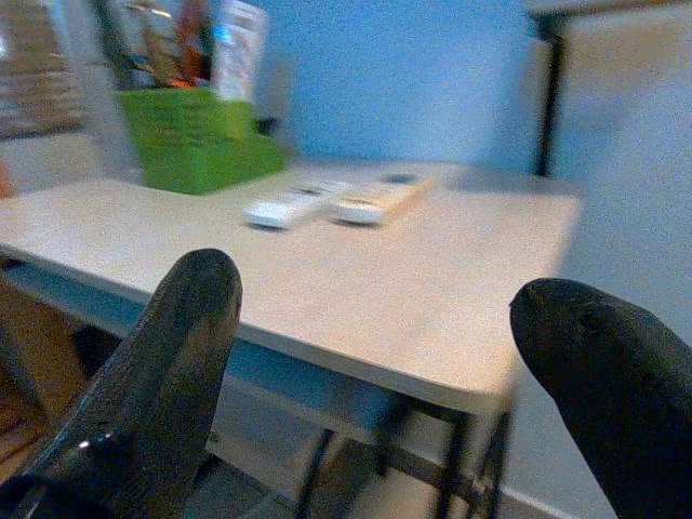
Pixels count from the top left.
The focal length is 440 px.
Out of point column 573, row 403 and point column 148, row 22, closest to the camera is point column 573, row 403.
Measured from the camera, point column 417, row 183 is 0.456 meters away.
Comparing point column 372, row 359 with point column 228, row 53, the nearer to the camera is point column 372, row 359.
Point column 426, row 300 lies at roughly 0.267 meters from the camera.
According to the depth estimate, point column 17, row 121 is 0.926 meters from the camera.
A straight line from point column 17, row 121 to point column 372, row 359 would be 1.055 meters long.
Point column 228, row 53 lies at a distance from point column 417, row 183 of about 0.272 meters.
